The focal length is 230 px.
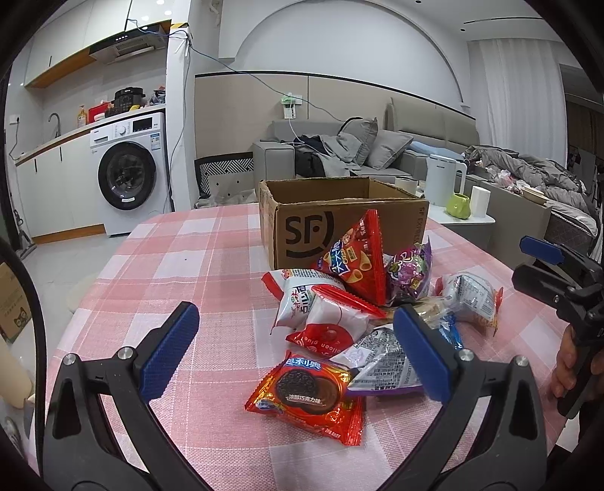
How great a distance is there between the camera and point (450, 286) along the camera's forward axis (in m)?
0.208

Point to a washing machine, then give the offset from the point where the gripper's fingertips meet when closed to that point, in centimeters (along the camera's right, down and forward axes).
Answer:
[128, 174], offset (-121.7, -48.5, 120.9)

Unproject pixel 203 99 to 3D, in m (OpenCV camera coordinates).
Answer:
(-0.822, -1.215, 1.704)

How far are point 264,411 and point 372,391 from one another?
0.077m

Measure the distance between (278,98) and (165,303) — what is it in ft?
6.895

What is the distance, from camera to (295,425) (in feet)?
0.417

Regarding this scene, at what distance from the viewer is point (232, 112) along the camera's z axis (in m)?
1.825

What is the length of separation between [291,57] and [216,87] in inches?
30.22

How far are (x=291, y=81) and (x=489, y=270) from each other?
2177 millimetres

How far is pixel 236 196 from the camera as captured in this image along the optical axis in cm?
206.4

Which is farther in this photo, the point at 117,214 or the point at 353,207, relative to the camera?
the point at 117,214

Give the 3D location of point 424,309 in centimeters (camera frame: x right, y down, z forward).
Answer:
(11.3, 6.4, 17.4)

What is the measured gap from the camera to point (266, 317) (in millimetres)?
240

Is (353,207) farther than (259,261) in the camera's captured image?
No

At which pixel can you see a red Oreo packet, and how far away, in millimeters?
(307, 397), 134 millimeters

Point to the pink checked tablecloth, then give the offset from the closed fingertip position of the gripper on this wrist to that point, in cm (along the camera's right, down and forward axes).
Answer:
(181,272), offset (-16.7, 1.9, 18.1)

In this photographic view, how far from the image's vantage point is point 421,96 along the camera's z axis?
86.77 inches

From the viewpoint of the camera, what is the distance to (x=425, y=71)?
82.15 inches

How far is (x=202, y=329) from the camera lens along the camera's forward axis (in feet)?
0.716

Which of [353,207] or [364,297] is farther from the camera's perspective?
[353,207]

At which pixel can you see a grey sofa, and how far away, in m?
(275, 162), 1.348 m

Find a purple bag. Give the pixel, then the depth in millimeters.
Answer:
(411, 272), 197 millimeters

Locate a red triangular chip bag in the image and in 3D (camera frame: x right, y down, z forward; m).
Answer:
(358, 264), at (0.060, 0.027, 0.214)
